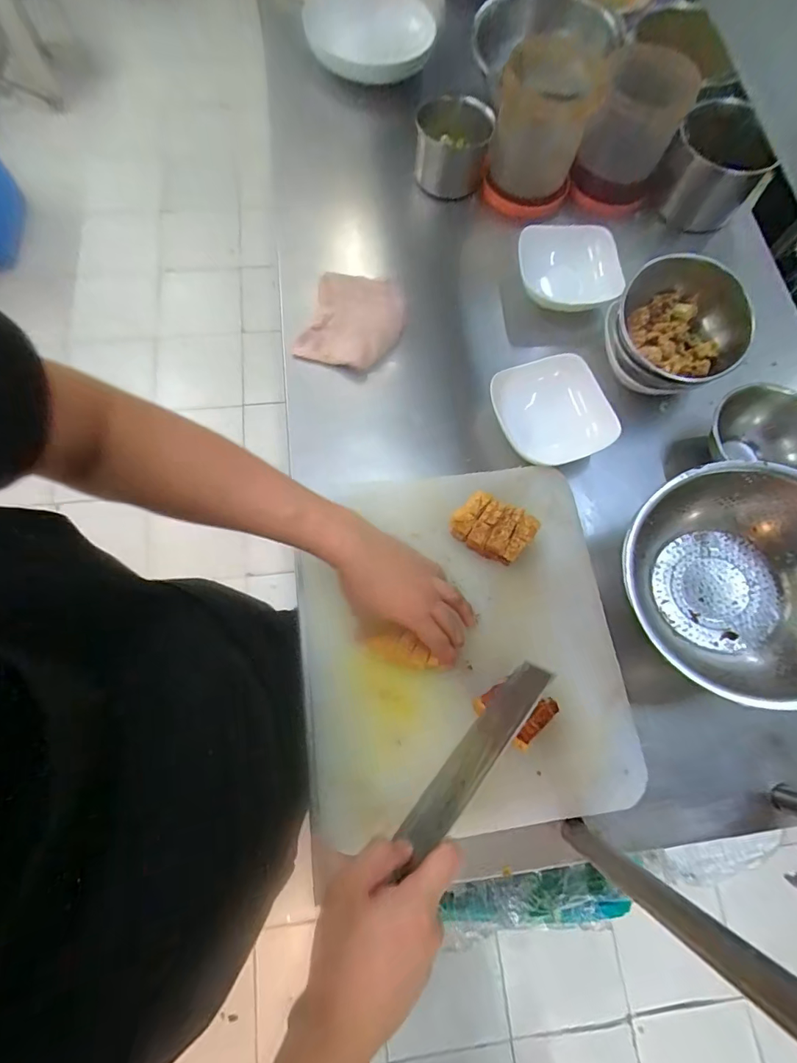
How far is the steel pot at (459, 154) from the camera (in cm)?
72.6
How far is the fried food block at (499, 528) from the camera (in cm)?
53.1
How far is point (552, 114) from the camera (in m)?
0.639
